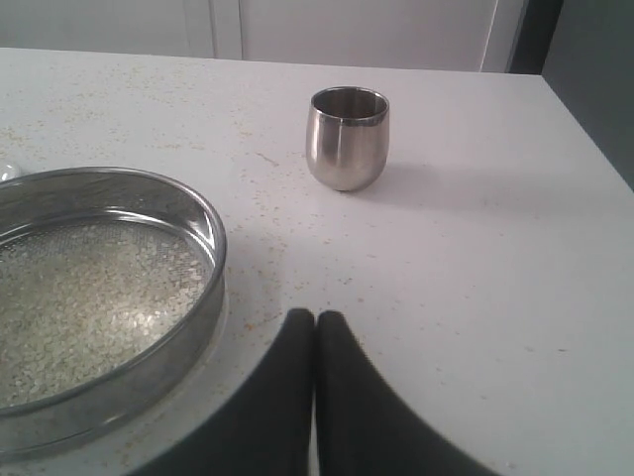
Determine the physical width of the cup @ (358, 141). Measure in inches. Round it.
About 3 in across.
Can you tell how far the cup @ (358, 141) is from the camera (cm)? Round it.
I'd estimate 41 cm.
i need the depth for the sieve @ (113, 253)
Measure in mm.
Approximately 364 mm.
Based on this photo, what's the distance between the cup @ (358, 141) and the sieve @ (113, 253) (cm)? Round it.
approx 21 cm
